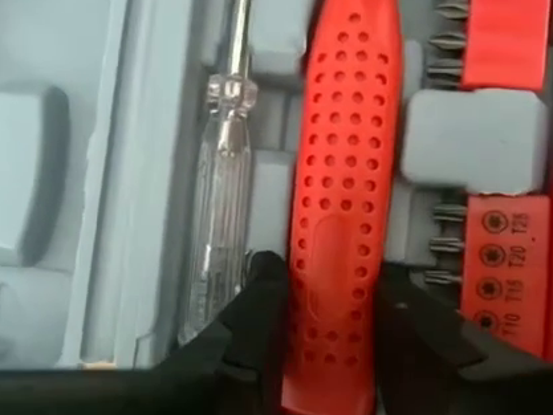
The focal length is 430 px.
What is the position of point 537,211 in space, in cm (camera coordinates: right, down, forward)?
(5.3, 0.1, 8.4)

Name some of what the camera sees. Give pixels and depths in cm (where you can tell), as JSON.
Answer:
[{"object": "red perforated handle", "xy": [336, 170], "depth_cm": 9.2}, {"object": "clear-handled screwdriver", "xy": [218, 170]}]

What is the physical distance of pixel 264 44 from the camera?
0.097 metres

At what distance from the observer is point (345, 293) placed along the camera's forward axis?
0.296ft

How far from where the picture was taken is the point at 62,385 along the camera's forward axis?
34 mm

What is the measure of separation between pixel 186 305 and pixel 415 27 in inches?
3.36

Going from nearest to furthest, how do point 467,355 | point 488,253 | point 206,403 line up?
point 206,403
point 467,355
point 488,253

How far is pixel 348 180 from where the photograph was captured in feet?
0.304

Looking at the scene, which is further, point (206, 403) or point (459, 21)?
point (459, 21)

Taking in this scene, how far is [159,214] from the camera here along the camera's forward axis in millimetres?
96

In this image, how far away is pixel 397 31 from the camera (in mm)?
93

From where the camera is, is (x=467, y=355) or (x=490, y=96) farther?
(x=490, y=96)

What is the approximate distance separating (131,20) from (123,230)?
4.7cm

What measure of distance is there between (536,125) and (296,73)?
0.052m

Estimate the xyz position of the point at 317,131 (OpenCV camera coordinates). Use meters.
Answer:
(0.009, -0.016, 0.094)

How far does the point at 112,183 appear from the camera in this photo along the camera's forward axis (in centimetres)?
9.8

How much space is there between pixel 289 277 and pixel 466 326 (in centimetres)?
3.8

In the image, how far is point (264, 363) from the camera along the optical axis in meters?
0.063
